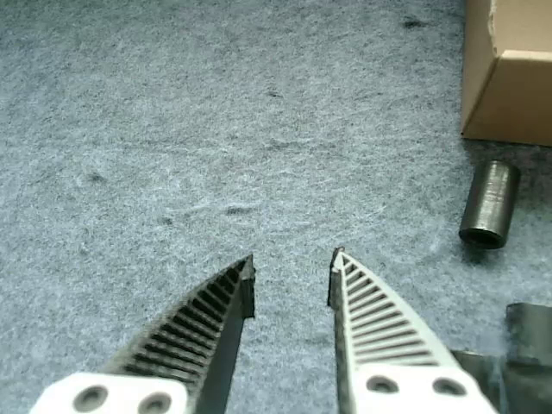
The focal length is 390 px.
Assuming grippers parked at each side edge of the image and the closer one picks things up, will the left gripper pick up the cardboard box near (509, 78)?
A: no B: yes
A
If a curtain were drawn across the photo starting from the left edge, would the cardboard box near (509, 78) be hidden before the centre is?
A: yes B: no
B
